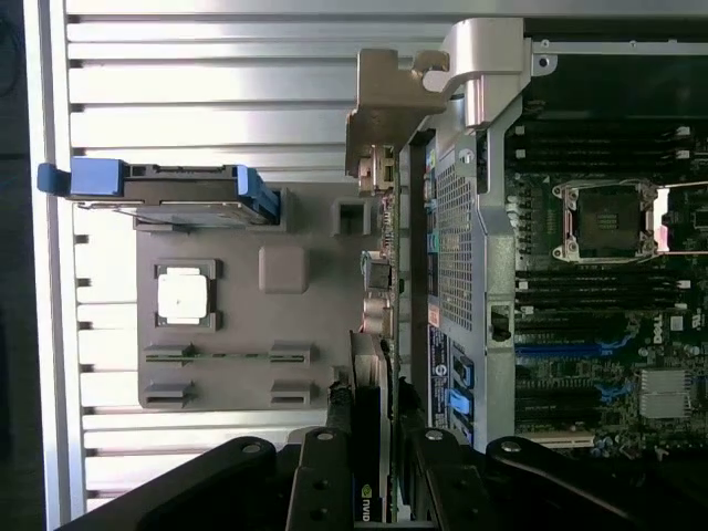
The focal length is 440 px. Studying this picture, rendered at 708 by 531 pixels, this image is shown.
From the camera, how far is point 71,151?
1.301 ft

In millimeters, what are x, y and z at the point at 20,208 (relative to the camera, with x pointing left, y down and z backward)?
(966, -180, -1252)

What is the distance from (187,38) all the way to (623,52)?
35.2 cm

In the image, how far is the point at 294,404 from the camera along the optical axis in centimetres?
38.2

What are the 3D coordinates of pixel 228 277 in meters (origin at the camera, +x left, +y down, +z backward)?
(0.113, 0.006, -0.396)

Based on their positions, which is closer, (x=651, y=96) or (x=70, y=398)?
(x=651, y=96)

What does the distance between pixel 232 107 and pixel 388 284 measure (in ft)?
1.05

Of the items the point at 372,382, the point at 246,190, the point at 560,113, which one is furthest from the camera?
the point at 560,113

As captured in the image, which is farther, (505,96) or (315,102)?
(315,102)

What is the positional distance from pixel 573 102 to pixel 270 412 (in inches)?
14.75

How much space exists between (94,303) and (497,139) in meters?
0.37

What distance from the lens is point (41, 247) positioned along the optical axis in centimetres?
39.6

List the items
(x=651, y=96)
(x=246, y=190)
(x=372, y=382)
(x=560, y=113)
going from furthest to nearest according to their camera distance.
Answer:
(x=560, y=113) > (x=651, y=96) > (x=246, y=190) > (x=372, y=382)

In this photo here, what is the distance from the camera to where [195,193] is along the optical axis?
0.810 feet

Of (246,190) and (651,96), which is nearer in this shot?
(246,190)

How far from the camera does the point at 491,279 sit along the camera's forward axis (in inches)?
9.46

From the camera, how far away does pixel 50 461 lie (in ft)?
1.33

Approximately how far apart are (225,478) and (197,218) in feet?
0.86

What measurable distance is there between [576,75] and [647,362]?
0.902 ft

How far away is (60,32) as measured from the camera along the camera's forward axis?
392 mm

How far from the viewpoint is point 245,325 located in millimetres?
400

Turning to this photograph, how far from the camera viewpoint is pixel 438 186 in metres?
0.35

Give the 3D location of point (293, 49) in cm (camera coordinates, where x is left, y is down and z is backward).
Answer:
(5.4, -20.4, -39.8)
